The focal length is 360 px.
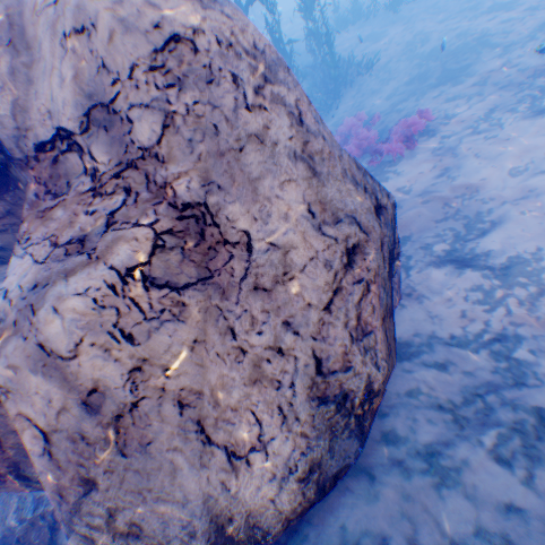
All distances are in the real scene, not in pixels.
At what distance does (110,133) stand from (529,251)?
677cm

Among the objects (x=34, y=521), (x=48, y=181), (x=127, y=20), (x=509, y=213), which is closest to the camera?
(x=127, y=20)

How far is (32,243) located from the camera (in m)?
3.35

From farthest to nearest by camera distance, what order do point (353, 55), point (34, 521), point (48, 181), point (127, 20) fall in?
point (353, 55), point (34, 521), point (48, 181), point (127, 20)

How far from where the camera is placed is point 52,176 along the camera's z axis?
142 inches

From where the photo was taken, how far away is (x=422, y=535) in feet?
10.6

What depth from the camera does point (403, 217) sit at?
8.04 metres

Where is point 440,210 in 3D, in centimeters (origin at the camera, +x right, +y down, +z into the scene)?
(350, -132, 784)

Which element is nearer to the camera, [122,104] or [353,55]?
[122,104]

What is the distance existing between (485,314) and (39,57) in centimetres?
654

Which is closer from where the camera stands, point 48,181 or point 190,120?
point 190,120

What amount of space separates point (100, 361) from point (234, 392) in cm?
113

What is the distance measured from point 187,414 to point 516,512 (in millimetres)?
2967

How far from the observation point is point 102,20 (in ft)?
9.03

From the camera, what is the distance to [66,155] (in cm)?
345

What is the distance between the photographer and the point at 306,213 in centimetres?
308

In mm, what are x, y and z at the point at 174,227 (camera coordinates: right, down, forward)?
(-838, -383, 2999)

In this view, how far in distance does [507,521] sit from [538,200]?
19.7 feet

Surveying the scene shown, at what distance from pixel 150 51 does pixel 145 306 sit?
2099 millimetres

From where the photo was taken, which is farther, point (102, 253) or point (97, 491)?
point (97, 491)

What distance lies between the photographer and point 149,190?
3062mm

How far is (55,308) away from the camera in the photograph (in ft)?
8.97

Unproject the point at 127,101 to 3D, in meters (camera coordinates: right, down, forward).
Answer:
(-1.26, -1.48, 2.98)
